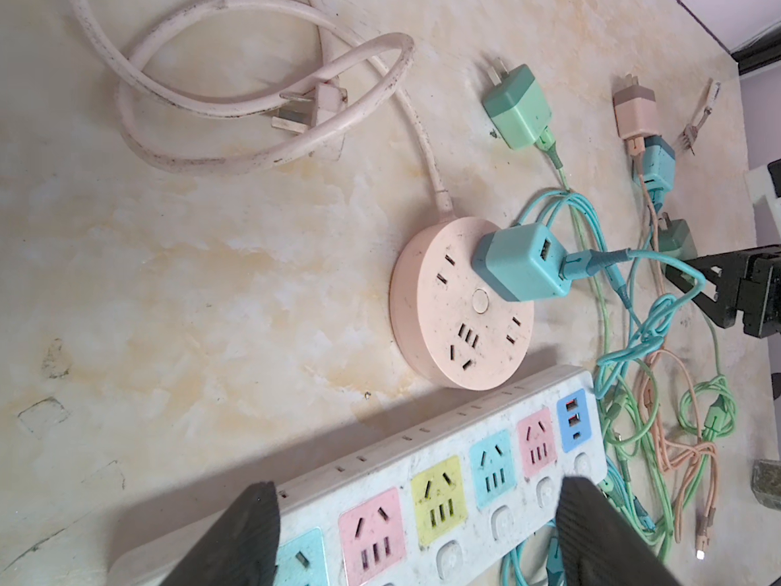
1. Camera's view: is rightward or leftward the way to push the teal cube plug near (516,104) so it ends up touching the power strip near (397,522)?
Leftward
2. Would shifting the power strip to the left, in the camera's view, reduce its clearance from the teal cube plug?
No
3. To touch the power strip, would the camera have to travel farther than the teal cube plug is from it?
No
